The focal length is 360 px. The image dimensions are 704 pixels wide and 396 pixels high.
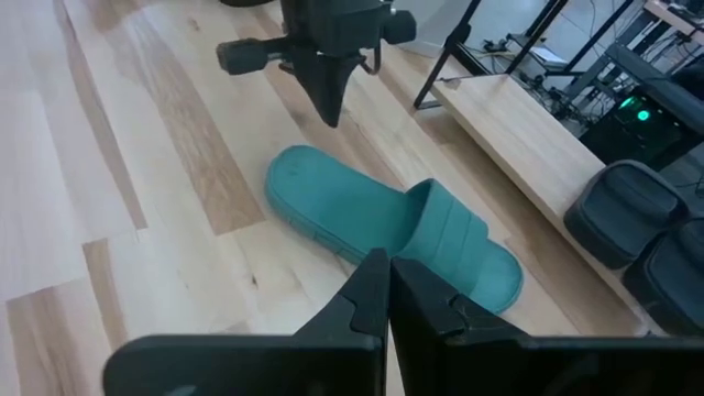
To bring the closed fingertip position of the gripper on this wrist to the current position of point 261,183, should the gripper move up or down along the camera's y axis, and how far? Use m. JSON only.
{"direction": "up", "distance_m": 0.035}

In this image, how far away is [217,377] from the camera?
36 mm

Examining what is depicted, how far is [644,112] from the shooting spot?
2422 millimetres

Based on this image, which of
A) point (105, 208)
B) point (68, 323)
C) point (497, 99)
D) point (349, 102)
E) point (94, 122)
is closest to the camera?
point (68, 323)

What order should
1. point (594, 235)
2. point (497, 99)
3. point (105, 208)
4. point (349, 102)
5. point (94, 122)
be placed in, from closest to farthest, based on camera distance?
point (105, 208)
point (94, 122)
point (594, 235)
point (349, 102)
point (497, 99)

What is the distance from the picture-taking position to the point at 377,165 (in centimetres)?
41.8

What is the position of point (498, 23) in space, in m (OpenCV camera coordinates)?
(1.507, -1.828, 3.653)

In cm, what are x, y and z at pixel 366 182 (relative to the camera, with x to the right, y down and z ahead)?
(1.4, -1.9, 35.9)

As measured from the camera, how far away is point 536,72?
316.8 centimetres

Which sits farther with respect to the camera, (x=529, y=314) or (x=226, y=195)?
(x=529, y=314)

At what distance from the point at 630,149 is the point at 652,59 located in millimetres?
1115

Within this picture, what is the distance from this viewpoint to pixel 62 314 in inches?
8.83

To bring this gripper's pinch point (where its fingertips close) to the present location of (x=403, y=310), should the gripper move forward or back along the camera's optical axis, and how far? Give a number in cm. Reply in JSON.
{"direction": "back", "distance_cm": 2.7}

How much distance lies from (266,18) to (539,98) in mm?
2985

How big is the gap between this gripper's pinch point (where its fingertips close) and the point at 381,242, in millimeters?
213

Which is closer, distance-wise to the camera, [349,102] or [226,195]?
[226,195]

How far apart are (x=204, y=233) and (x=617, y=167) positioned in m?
0.482

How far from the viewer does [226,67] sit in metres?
0.292

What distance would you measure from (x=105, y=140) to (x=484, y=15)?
13.563 feet

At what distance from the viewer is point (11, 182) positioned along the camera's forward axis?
26.3 centimetres

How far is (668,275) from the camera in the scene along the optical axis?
0.356 meters

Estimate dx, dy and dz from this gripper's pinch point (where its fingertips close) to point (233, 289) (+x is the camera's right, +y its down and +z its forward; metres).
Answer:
(-0.102, 0.050, 0.163)

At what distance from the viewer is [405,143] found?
18.27 inches

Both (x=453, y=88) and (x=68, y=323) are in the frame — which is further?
(x=453, y=88)

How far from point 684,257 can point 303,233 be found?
423 millimetres

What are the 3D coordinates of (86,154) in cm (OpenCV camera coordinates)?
(-22.4, -3.9, 29.7)

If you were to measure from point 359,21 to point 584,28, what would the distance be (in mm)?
4384
